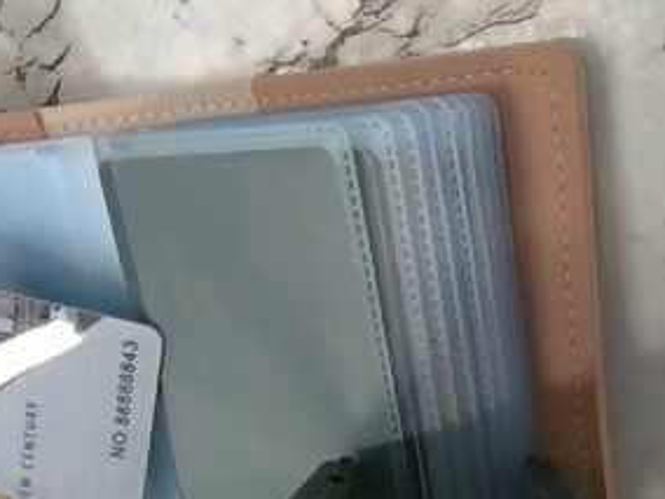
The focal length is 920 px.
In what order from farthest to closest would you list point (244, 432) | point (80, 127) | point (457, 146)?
point (80, 127) > point (244, 432) > point (457, 146)

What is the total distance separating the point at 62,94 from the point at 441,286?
0.09 meters

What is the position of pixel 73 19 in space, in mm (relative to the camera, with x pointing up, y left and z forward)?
(41, 46, 183)

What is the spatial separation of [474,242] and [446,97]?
0.068 feet

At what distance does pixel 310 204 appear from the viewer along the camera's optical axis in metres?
0.14

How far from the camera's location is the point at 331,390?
0.14 m

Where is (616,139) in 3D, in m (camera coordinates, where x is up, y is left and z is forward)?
(0.016, -0.042, 0.134)

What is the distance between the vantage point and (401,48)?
0.489ft

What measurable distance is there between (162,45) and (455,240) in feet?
0.23

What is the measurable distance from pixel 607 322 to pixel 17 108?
0.406 ft

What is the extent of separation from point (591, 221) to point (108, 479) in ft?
0.34

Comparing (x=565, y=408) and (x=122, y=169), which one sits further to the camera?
(x=122, y=169)

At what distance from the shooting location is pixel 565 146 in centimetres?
13.3

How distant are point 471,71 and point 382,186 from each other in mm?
24

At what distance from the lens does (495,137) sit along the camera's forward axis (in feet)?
0.44

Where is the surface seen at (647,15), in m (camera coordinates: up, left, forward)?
(0.033, -0.044, 0.128)

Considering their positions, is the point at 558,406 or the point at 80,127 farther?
the point at 80,127

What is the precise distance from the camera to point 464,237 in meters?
0.13

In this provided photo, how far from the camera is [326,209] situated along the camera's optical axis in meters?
0.14

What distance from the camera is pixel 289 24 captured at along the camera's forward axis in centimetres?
15.9

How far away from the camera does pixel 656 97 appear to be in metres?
0.13

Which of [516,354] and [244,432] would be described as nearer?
[516,354]

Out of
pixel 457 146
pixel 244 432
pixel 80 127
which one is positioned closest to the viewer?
pixel 457 146
